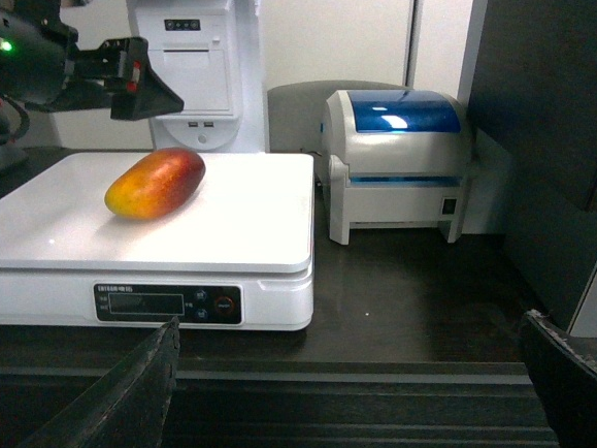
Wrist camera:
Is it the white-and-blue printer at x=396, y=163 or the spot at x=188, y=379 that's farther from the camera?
The white-and-blue printer at x=396, y=163.

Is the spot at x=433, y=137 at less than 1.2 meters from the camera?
Yes.

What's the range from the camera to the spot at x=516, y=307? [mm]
434 millimeters.

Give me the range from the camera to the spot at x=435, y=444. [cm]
41.7 centimeters.

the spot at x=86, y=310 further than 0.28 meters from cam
Yes.

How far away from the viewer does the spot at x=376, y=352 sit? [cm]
37.9 centimeters.

